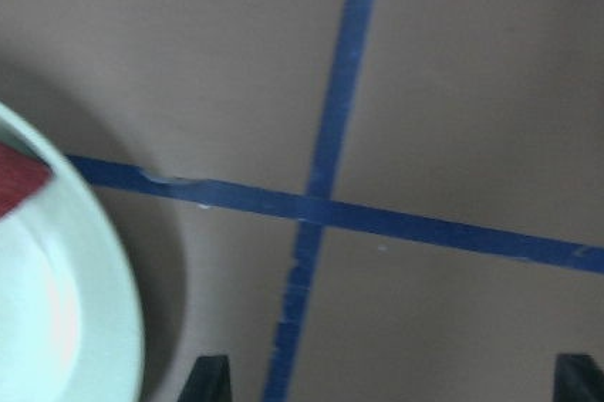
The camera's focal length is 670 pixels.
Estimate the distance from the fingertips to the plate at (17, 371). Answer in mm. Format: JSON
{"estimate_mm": 166}

